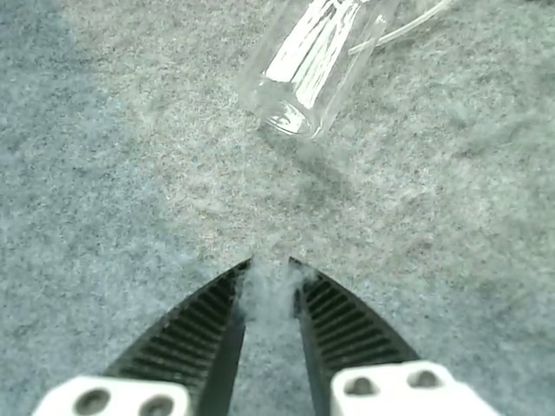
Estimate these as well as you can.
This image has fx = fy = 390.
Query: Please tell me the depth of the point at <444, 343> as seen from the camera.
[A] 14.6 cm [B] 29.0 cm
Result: A
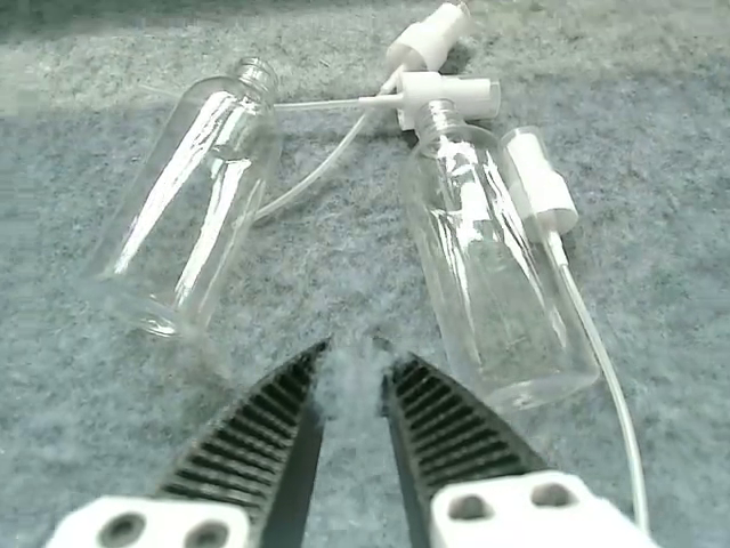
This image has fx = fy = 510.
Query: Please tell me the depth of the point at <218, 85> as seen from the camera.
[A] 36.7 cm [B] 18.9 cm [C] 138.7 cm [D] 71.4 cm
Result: B
